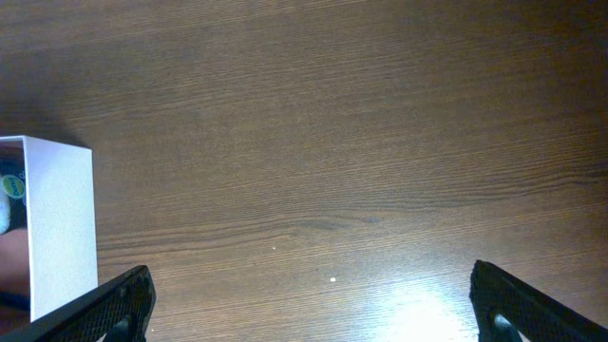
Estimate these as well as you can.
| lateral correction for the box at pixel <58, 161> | left |
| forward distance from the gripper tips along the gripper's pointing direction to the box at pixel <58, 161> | 21 cm |
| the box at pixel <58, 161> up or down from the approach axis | down |
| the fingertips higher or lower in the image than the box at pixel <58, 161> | lower |
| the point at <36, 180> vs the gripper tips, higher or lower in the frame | higher |
